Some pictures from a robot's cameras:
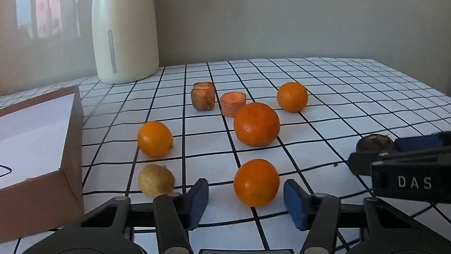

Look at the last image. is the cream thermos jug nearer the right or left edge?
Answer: left
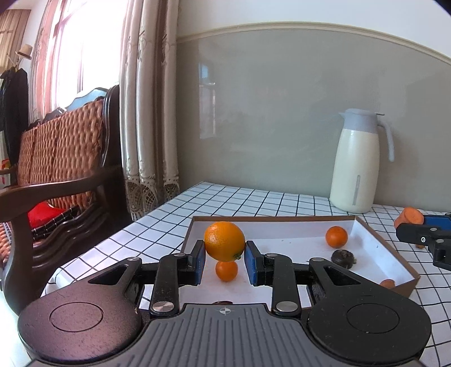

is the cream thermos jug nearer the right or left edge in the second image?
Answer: right
